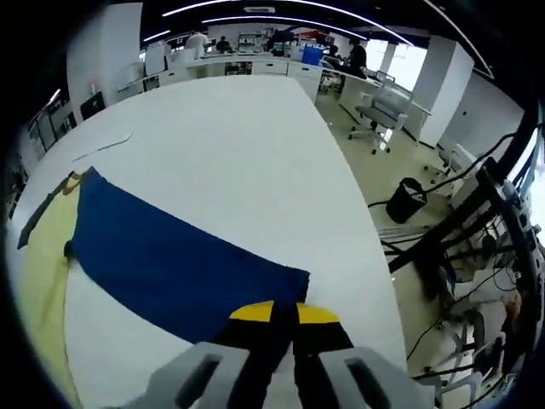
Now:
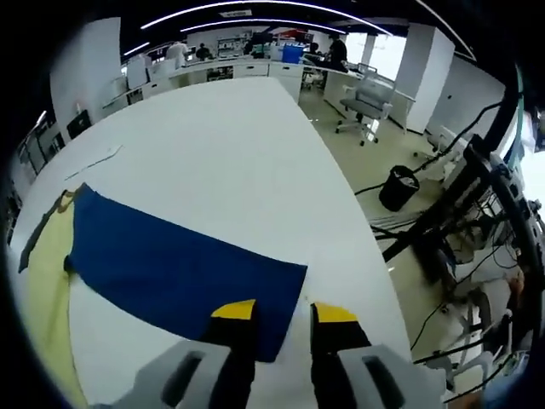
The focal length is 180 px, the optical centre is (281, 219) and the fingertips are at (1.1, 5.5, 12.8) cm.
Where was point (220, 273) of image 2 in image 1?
[223, 274]
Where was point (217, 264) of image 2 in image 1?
[220, 265]
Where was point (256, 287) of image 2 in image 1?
[259, 291]
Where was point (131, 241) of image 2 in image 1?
[133, 233]
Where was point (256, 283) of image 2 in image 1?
[259, 287]
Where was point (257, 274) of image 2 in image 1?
[259, 277]
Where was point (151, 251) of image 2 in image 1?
[153, 246]
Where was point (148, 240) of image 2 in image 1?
[151, 234]
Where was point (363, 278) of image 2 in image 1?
[368, 290]
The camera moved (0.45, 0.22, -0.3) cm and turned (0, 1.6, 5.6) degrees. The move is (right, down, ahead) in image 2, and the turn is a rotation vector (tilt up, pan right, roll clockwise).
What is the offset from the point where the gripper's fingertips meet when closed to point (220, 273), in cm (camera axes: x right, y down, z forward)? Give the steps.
Same point in image 1: (223, 274)
Lens distortion: small
With the camera's turn undone = (223, 274) rotated by (0, -1.6, -5.6) degrees = (223, 280)
Parallax in y = 280 − 273 = 7 px, too small to triangulate
Depth ≈ 14.4 cm
Right of the camera ≈ -5.2 cm
Down from the camera ≈ 4.6 cm
From the fingertips = (right, down, depth) − fingertips = (-5.2, 4.6, 14.4) − (1.1, 5.5, 12.8) = (-6.3, -0.9, 1.6) cm
Between the fingers? no
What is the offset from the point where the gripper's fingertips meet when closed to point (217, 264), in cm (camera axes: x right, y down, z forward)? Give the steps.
Same point in image 1: (220, 265)
Lens distortion: small
With the camera's turn undone = (220, 265) rotated by (0, -1.6, -5.6) degrees = (219, 271)
Parallax in y = 271 − 264 = 7 px, too small to triangulate
Depth ≈ 14.8 cm
Right of the camera ≈ -5.6 cm
Down from the camera ≈ 4.0 cm
From the fingertips = (right, down, depth) − fingertips = (-5.6, 4.0, 14.8) − (1.1, 5.5, 12.8) = (-6.7, -1.5, 2.0) cm
Between the fingers? no
